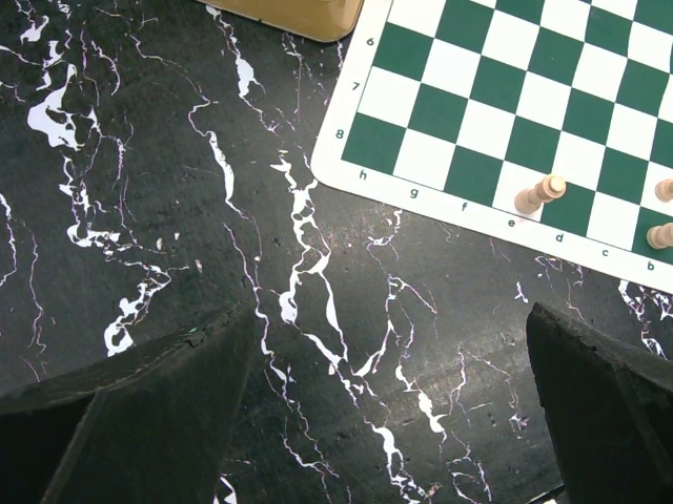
which closer to fingertip, the small round-headed tan pawn seen at <548, 189> or the tan box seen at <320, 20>
Answer in a sentence. Answer: Of the small round-headed tan pawn seen at <548, 189> and the tan box, the one closer to the gripper's fingertips is the small round-headed tan pawn.
Looking at the gripper, is the board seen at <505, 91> off to its left or its right? Answer in a sentence. Answer: The side of the gripper that the board is on is the right.
How far does the TCP still need to travel forward to reach the level of the board, in centimeters? Answer in a sentence. Answer: To be level with the board, the gripper must still advance 22.6 centimetres.
